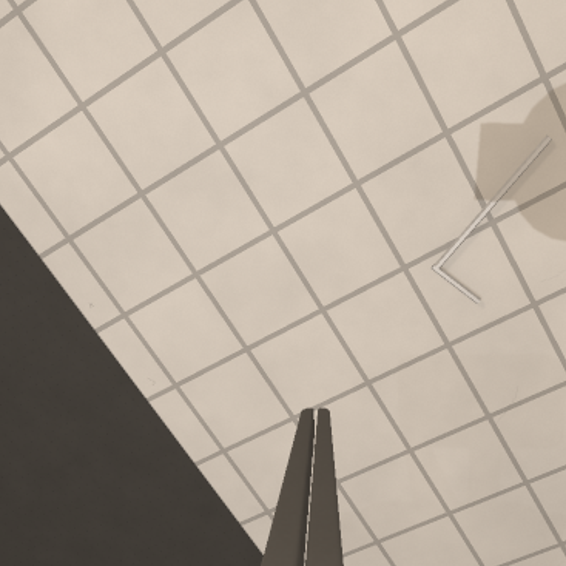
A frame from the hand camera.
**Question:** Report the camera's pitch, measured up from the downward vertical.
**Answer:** 22°.

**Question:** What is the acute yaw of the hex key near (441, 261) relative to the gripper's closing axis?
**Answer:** 52°.

